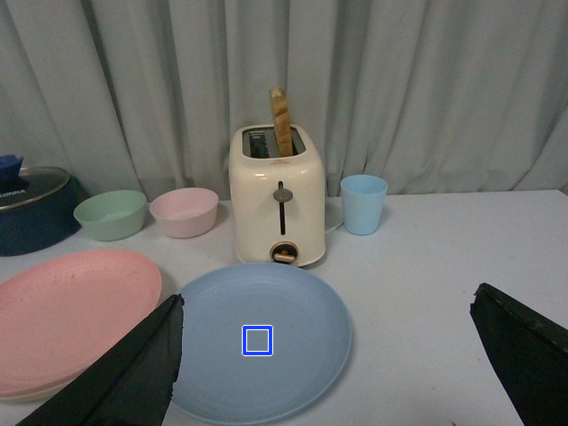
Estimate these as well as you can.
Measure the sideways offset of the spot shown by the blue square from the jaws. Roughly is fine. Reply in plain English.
0.04 meters left, roughly.
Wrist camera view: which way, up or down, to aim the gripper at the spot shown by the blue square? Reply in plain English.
Head down to aim at the spot shown by the blue square.
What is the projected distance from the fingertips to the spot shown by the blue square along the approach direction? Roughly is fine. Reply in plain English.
0.20 meters from the fingertips.
